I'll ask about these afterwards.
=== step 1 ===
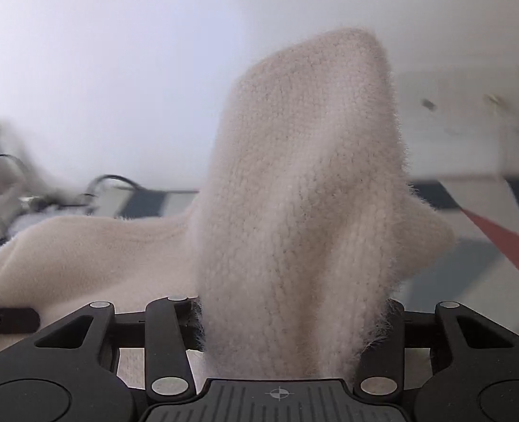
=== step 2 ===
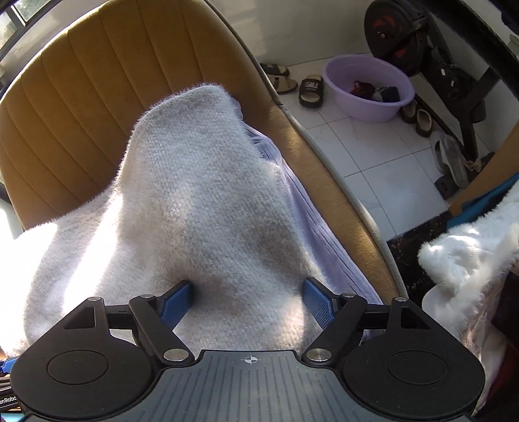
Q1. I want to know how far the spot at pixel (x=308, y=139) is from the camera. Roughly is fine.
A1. Around 25 cm

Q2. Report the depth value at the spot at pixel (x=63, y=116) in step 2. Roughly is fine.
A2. Around 24 cm

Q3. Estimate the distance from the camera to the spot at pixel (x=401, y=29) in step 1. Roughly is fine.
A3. Around 36 cm

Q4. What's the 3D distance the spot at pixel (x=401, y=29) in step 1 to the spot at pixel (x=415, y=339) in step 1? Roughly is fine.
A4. Around 39 cm

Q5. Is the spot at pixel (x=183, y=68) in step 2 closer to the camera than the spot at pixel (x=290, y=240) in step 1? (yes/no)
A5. No

